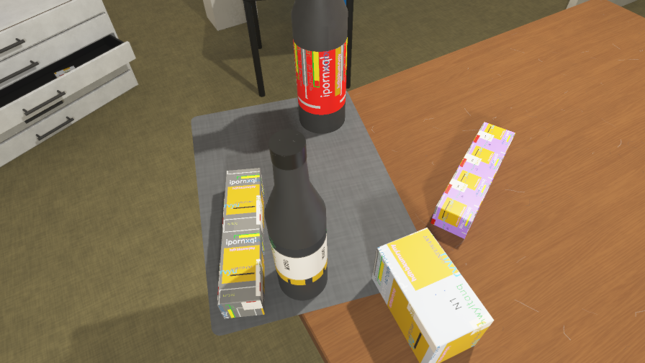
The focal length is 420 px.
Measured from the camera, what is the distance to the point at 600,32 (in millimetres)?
849

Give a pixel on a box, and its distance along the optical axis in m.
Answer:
[429, 297], 0.414 m

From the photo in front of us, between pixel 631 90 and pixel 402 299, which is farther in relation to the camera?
pixel 631 90

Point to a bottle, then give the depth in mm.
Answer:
(296, 220), 376 mm

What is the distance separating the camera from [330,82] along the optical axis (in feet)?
1.965

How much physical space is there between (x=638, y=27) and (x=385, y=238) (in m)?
0.758

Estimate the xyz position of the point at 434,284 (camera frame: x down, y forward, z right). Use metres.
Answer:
(0.105, 0.423, 0.114)

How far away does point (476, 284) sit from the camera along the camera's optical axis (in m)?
0.500

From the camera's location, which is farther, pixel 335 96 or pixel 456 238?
pixel 335 96

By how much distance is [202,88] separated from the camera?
1.877m

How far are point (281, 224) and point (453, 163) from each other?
0.346m

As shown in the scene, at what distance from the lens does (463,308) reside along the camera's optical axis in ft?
1.333

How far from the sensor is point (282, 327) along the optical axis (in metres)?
1.171

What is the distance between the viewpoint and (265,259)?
1.729 feet

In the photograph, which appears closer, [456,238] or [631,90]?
[456,238]

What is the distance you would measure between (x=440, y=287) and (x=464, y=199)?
0.153 m

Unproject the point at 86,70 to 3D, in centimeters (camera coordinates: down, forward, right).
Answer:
(-42.0, 157.3, -89.0)

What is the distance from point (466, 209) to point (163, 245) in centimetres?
109.8

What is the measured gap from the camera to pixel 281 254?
41.7cm
